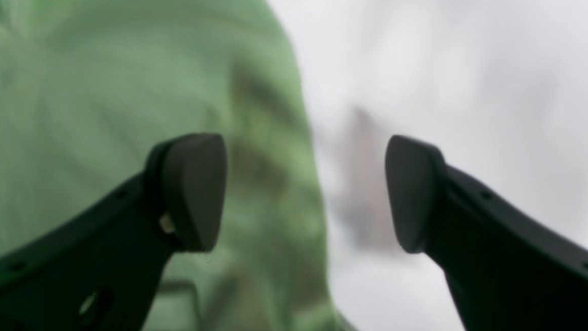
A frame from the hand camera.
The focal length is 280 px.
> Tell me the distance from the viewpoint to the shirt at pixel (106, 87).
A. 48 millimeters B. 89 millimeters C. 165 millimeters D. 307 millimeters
C
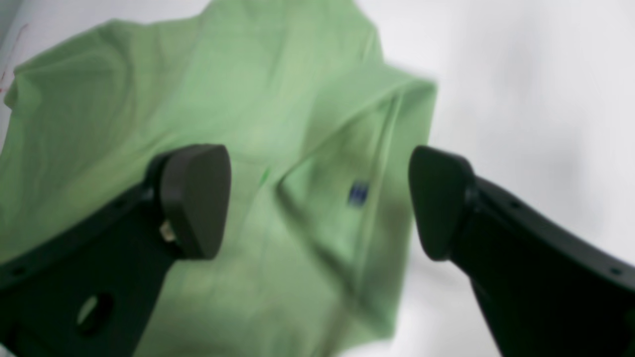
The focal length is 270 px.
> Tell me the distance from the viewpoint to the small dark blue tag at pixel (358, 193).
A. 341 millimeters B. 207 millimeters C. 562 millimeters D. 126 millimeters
B
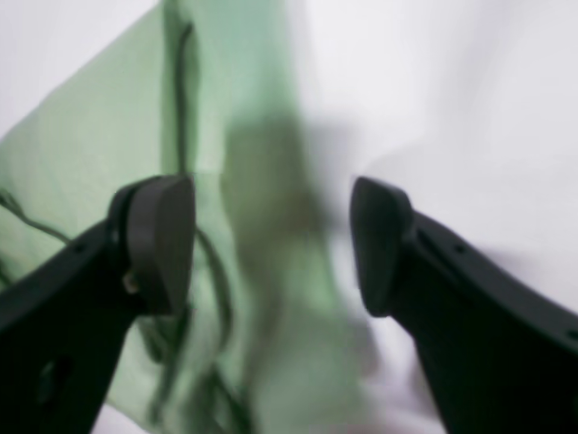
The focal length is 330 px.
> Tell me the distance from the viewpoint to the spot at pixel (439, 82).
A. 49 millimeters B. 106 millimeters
B
